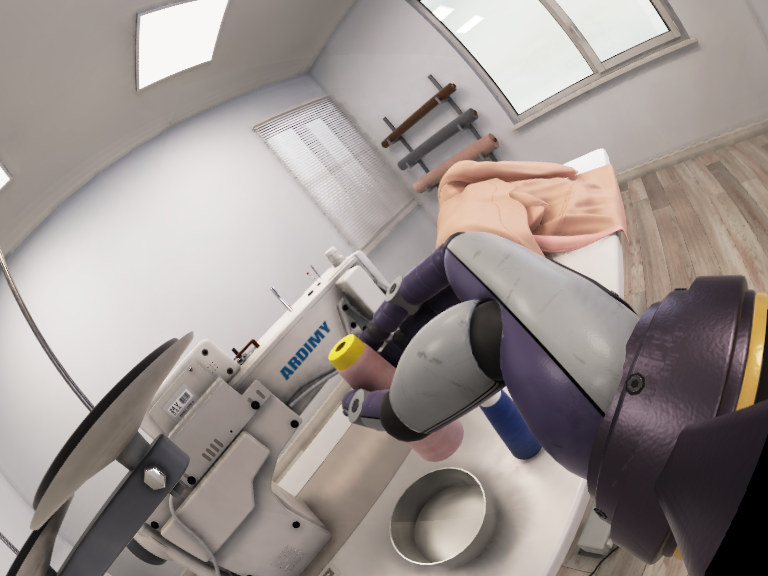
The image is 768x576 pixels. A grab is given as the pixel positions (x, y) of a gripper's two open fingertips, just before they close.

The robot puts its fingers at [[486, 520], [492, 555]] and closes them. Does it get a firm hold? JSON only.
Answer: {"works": false, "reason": "slips"}

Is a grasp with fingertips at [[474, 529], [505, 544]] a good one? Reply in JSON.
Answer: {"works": true}

